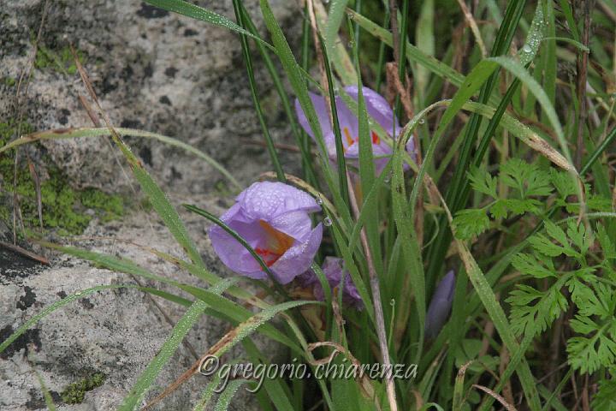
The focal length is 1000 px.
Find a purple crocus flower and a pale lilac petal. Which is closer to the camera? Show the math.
Purple crocus flower: at (353, 125), depth ≈ 42.7 cm
Pale lilac petal: at (275, 200), depth ≈ 35.8 cm
Compare the depths: 35.8 < 42.7
Closer: pale lilac petal
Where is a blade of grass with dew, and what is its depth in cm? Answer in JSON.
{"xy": [462, 248], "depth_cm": 35.6}
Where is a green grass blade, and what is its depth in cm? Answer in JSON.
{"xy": [121, 132], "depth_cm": 36.3}
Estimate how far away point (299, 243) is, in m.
0.359
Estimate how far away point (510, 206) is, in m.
0.349
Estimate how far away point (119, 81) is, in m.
0.431
